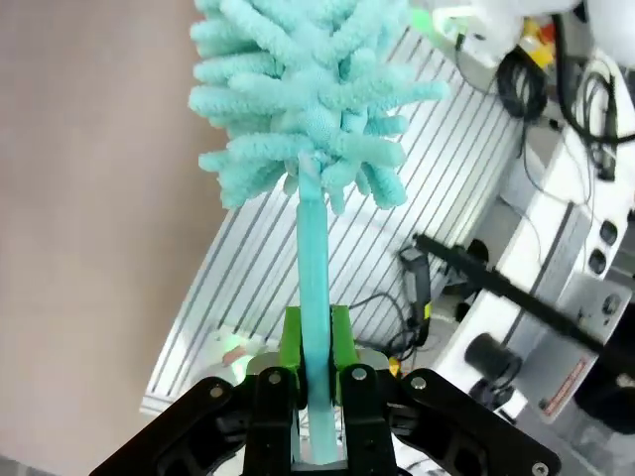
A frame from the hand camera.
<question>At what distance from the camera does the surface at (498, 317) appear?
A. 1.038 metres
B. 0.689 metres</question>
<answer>B</answer>
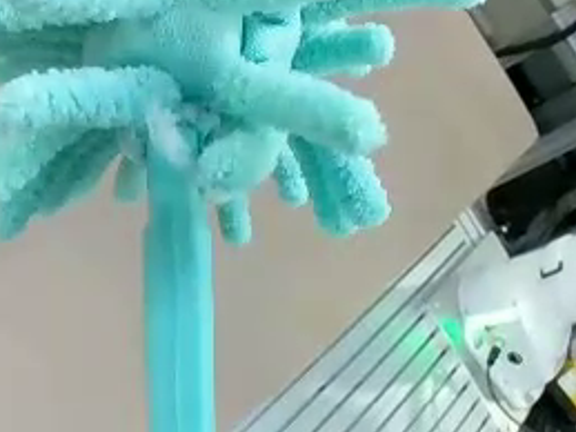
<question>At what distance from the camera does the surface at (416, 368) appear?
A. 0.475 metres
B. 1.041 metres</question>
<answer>B</answer>
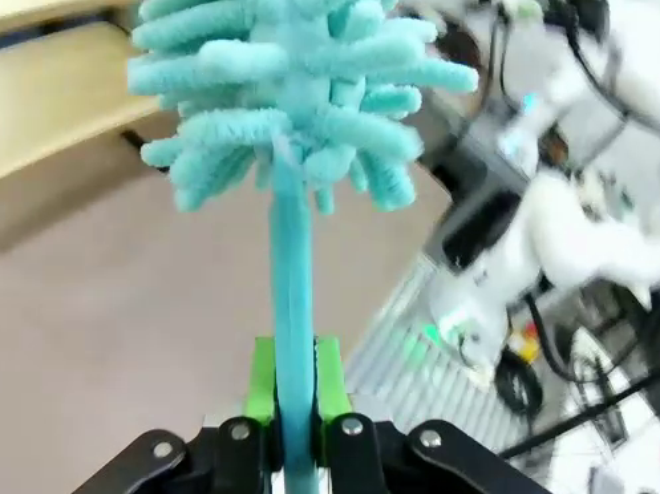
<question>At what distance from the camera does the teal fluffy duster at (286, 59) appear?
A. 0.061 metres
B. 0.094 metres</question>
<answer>B</answer>
